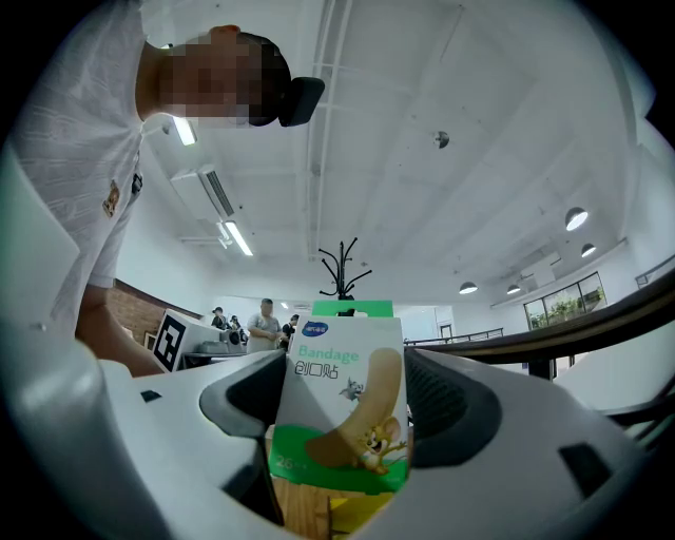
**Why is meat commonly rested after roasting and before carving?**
Resting allows the juices to settle within the meat, so that less liquid is lost when it is carved.

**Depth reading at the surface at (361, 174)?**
289 cm

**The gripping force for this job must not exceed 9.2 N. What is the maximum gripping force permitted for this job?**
The maximum permitted gripping force is 9.2 N.

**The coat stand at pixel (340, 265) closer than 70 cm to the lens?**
no

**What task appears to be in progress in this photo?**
A gripper appears to be grasping a box of bandages in order to pick it up or move it.

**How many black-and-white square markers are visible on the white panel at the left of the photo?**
One marker

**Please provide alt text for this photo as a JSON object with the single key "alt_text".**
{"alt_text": "A fisheye view of a box held between two dark gripper pads in a bright white room, with a person standing at the upper left."}

